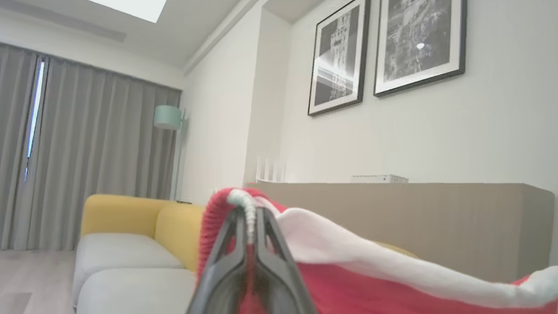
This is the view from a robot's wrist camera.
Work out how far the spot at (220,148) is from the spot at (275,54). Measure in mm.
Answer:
825 millimetres
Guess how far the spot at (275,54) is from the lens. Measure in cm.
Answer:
226.4 centimetres
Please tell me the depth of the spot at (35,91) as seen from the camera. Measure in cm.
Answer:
285.3 centimetres
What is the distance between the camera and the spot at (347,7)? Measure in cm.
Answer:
188.1 centimetres
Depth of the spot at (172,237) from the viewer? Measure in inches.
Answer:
82.1 inches
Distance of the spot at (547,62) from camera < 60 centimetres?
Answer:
no
